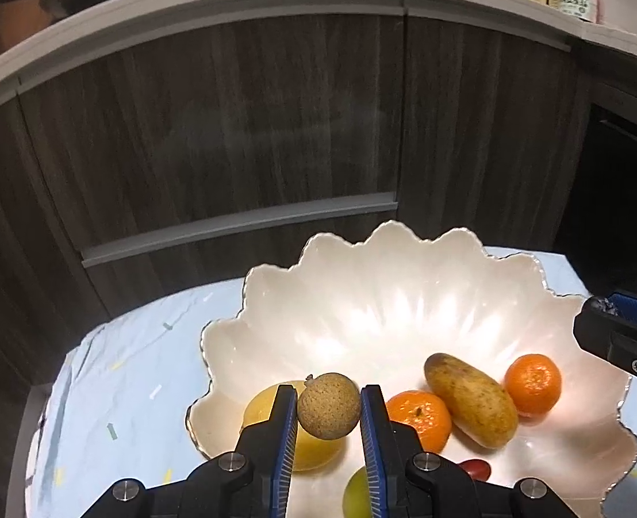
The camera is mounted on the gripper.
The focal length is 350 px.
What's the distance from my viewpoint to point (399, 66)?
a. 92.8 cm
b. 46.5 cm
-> b.
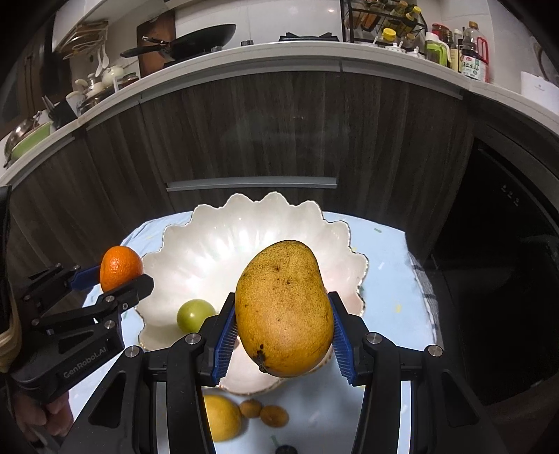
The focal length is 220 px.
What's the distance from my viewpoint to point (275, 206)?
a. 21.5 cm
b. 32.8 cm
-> b.
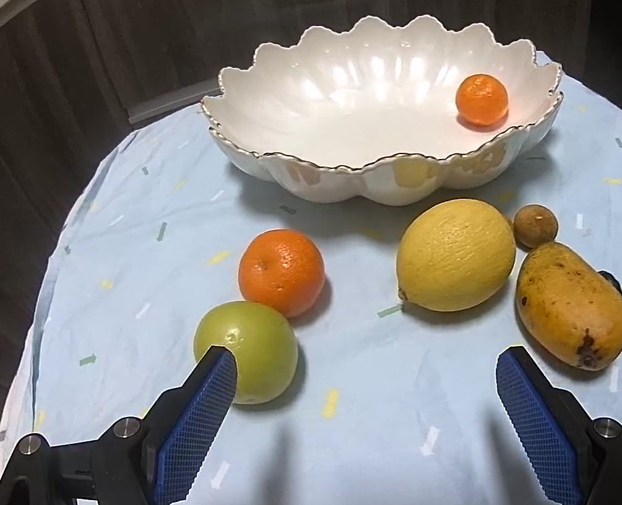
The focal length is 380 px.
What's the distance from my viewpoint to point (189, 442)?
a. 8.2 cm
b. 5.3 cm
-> a.
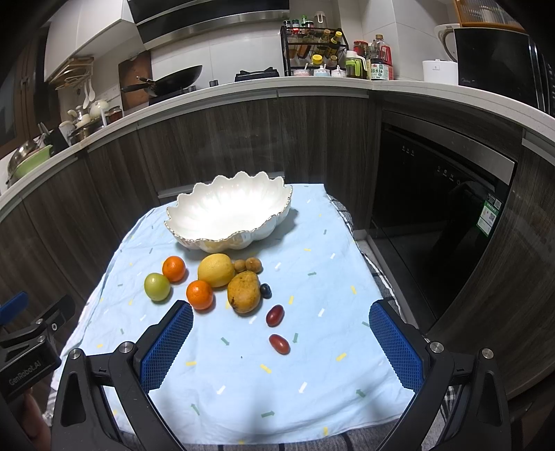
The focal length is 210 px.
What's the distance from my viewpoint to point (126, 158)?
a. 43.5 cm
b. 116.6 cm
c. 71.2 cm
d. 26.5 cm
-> c.
